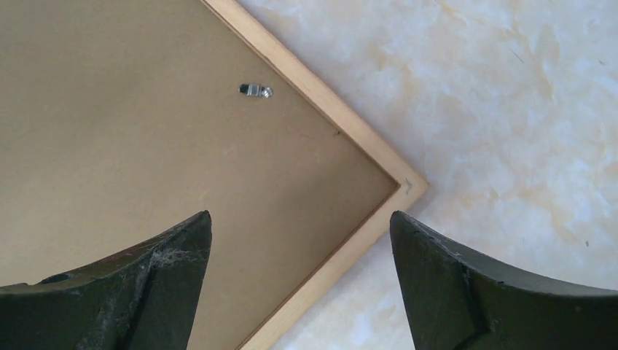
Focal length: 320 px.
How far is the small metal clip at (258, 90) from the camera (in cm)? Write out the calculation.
True size ≈ 2.4 cm
Edge pixels: (239, 89), (272, 91)
Size in the image = √((272 − 239)² + (91 − 89)²) = 33 px
Depth = focal length × true size ÷ size in the image = 320 × 2.4 ÷ 33 = 23.3 cm
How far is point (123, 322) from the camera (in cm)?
7.6
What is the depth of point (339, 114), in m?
0.21
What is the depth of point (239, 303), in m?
0.24
